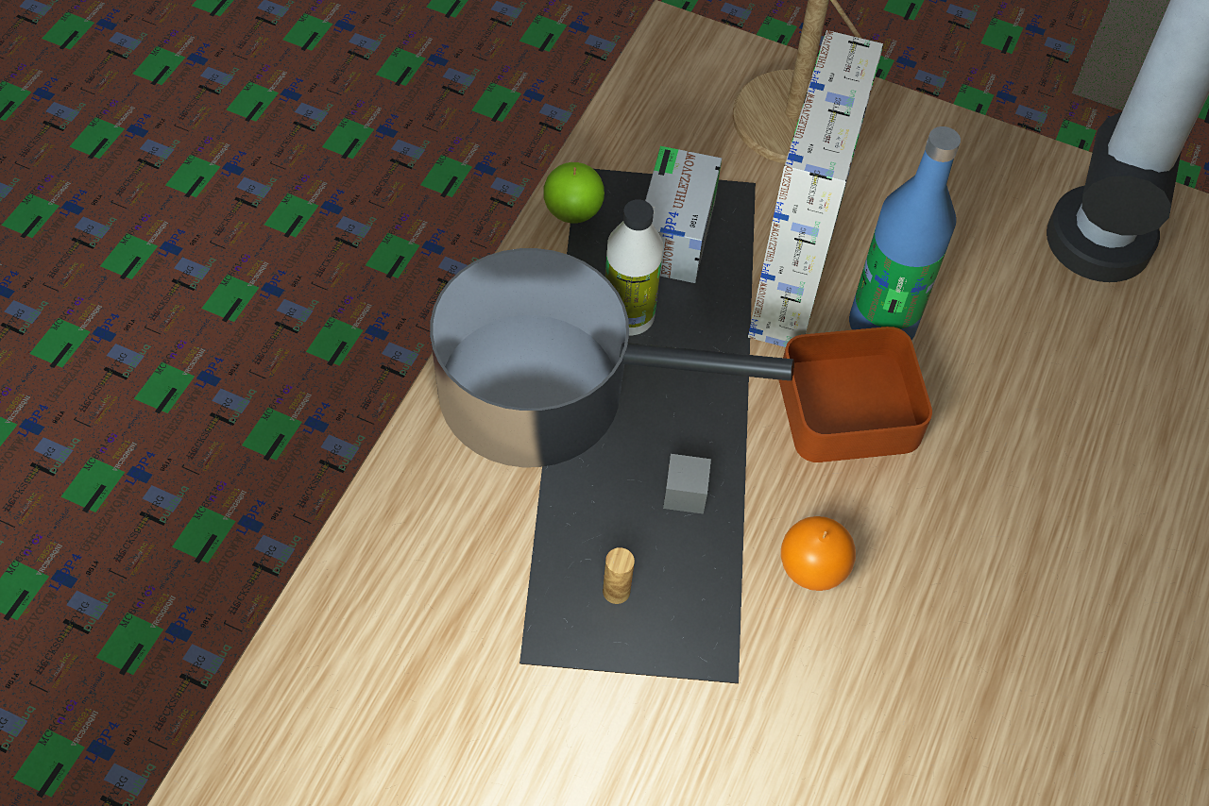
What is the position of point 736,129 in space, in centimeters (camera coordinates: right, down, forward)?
(15.8, -32.8, 187.5)

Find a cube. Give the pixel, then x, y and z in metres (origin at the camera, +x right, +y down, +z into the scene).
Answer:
[687,483], at (0.083, 0.081, 1.563)

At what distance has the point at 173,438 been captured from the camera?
2.364 metres

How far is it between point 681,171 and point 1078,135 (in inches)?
51.56

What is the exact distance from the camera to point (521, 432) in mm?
1551

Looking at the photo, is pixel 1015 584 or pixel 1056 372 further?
pixel 1056 372

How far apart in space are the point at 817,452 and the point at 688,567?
0.187 metres

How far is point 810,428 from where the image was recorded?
165.2cm

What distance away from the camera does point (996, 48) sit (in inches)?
113.70

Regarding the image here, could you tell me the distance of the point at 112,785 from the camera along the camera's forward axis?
2.075 metres

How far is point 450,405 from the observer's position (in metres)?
1.583

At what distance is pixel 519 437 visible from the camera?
156.0 cm

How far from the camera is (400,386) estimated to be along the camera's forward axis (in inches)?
95.76

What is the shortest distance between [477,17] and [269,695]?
1.716 m

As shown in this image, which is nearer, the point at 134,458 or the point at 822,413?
the point at 822,413

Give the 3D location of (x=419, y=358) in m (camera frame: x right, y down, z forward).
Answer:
(-0.291, -0.071, 2.462)

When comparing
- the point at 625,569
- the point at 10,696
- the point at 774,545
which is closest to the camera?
the point at 625,569

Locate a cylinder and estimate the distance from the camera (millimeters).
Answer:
(618, 575), 1480 millimeters

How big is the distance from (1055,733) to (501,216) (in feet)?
4.703
